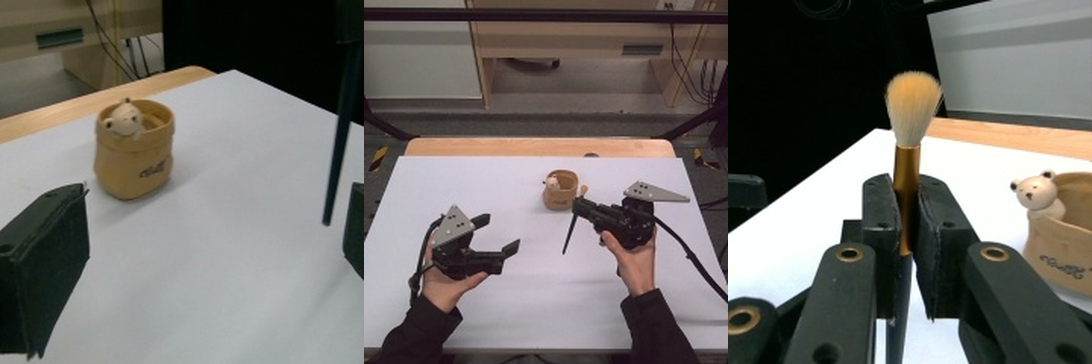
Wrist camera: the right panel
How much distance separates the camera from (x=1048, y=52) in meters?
1.421

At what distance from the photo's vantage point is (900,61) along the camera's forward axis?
1543 millimetres

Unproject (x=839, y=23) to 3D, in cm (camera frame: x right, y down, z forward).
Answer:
(-31.2, -70.0, 142.4)

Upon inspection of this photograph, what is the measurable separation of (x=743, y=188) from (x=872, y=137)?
0.440 meters

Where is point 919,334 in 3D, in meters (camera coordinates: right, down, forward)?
(0.008, 0.132, 0.288)

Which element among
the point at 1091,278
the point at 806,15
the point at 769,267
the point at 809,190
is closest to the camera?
the point at 1091,278

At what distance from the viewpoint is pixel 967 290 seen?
7.8 cm

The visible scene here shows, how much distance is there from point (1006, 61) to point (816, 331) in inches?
65.64

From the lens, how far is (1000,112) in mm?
1739

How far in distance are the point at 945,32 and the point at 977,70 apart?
0.244 metres

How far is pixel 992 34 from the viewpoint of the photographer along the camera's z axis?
1.513 meters

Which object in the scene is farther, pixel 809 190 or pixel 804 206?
pixel 809 190

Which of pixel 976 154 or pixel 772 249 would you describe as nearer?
pixel 772 249

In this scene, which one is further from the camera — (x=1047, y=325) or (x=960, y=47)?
(x=960, y=47)

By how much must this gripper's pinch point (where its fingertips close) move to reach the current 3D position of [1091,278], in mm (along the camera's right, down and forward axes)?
(137, 65, 146)

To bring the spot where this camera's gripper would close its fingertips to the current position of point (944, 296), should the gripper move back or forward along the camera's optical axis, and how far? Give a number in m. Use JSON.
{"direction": "back", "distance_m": 0.030}

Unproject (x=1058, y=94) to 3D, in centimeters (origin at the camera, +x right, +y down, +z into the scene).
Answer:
(63.6, -37.9, 150.7)

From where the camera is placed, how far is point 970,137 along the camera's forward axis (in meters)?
0.579

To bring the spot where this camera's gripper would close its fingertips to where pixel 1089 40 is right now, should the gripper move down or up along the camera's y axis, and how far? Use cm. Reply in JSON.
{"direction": "up", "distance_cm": 53.9}

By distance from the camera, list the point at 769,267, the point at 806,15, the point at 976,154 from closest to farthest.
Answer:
the point at 769,267 → the point at 976,154 → the point at 806,15

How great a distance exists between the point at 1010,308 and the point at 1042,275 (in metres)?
0.257

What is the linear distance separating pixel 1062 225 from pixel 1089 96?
54.96 inches

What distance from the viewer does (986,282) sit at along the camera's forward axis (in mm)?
64

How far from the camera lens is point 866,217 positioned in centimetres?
8.2

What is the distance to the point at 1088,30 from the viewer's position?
1.297m

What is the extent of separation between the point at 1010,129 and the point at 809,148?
1058 mm

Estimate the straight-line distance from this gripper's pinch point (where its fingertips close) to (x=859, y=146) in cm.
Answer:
53.9
